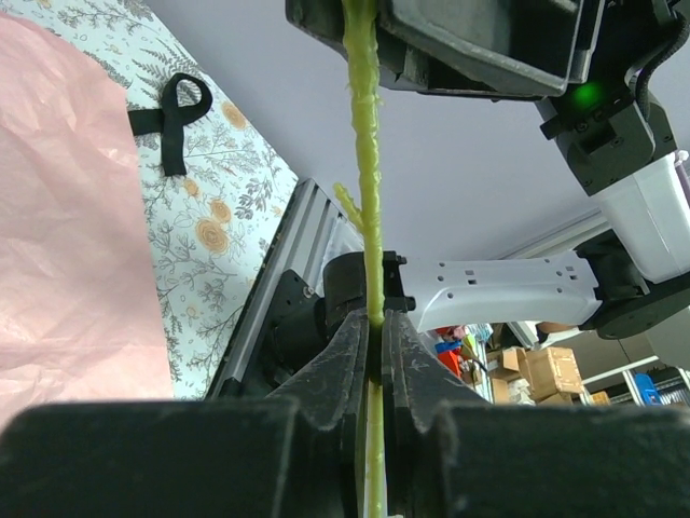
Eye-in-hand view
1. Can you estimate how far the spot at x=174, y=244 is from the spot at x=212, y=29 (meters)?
0.331m.
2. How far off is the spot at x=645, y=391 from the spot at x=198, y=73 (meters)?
4.100m.
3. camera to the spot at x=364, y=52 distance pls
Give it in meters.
0.095m.
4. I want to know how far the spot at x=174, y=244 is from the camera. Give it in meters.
0.439m.
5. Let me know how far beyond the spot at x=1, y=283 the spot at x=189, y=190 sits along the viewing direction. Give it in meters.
0.183m.
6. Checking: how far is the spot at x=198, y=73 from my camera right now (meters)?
0.604m.
